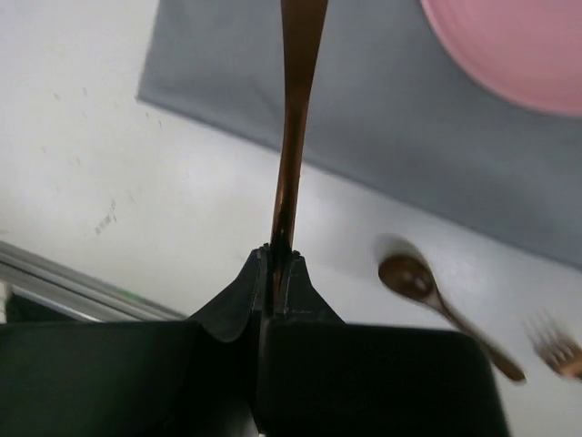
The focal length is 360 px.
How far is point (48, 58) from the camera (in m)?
0.263
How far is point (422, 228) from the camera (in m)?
0.258
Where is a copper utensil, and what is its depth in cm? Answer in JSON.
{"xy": [403, 273], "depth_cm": 25.9}
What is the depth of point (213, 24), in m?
0.219
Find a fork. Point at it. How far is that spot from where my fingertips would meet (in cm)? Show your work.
Where the fingertips would meet: pixel (276, 261), depth: about 14.9 cm
Fork: pixel (556, 348), depth: about 27.4 cm
Ahead = object depth - fingertip depth = 27.4 - 14.9 = 12.5 cm
Right of the fingertips: about 21.2 cm
Down from the fingertips: about 8.1 cm
Straight-line distance = sqrt(ahead^2 + right^2 + down^2) = sqrt(12.5^2 + 21.2^2 + 8.1^2) = 25.9 cm
